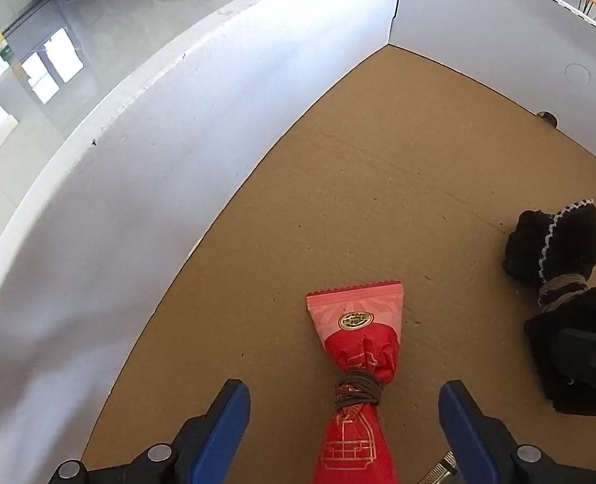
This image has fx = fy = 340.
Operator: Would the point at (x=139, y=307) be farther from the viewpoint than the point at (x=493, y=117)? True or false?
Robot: false
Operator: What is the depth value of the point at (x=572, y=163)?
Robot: 7.3 inches
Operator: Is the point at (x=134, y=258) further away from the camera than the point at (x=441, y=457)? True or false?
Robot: true
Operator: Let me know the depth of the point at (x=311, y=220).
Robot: 7.0 inches
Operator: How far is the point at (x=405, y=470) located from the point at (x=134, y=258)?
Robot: 6.6 inches
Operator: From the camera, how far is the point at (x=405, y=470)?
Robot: 4.7 inches
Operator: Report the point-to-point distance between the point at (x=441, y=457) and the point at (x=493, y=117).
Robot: 8.9 inches
